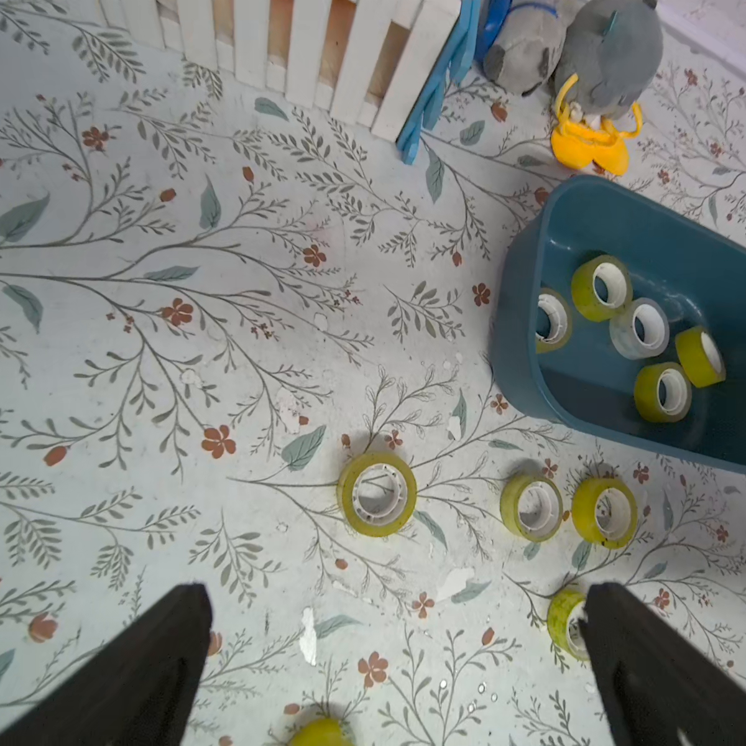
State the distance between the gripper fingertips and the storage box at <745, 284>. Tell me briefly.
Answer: Measured from the fingertips, the storage box at <745, 284> is 40.8 centimeters away.
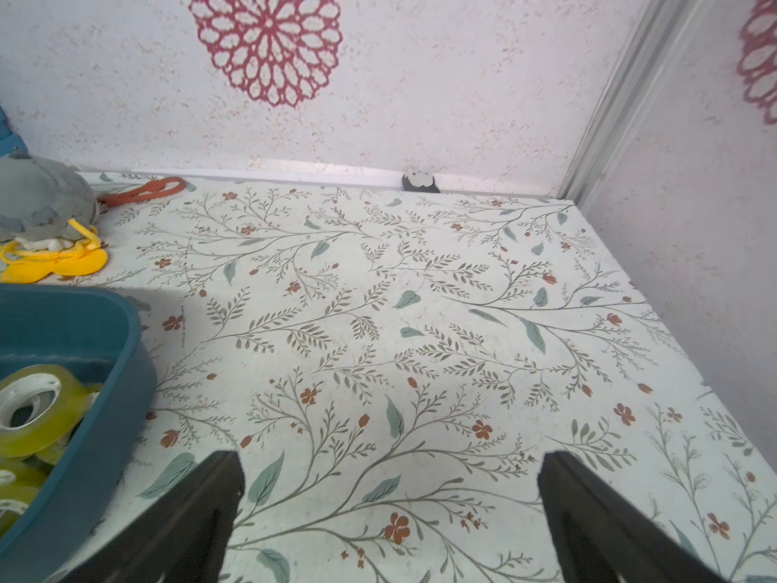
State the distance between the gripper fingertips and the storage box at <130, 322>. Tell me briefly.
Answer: Measured from the fingertips, the storage box at <130, 322> is 21.0 centimeters away.
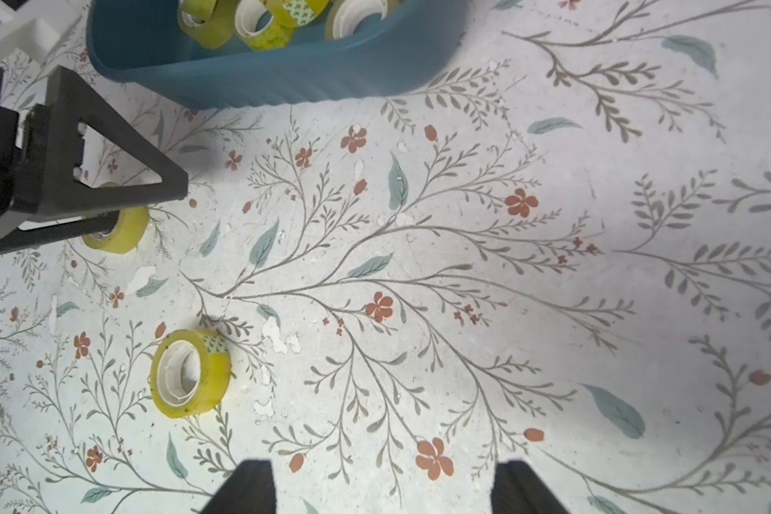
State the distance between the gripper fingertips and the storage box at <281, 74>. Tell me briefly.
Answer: Measured from the fingertips, the storage box at <281, 74> is 18.8 centimeters away.
